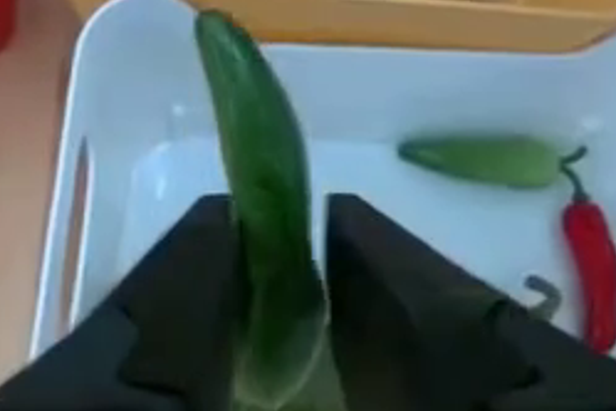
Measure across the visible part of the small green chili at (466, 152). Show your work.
Actual size ≈ 5.5 cm
Edge pixels: (404, 143), (561, 168)
Size in the image = √((561 - 404)² + (168 - 143)²) = 159 px
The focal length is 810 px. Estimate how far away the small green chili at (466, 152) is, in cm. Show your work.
Depth = focal length · actual size / size in the image = 810 · 5.5 / 159 = 28.0 cm
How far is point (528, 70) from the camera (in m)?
0.260
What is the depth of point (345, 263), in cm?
8.9
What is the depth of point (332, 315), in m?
0.096
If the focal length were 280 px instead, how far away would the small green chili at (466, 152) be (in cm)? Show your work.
Depth = focal length · actual size / size in the image = 280 · 5.5 / 159 = 9.7 cm
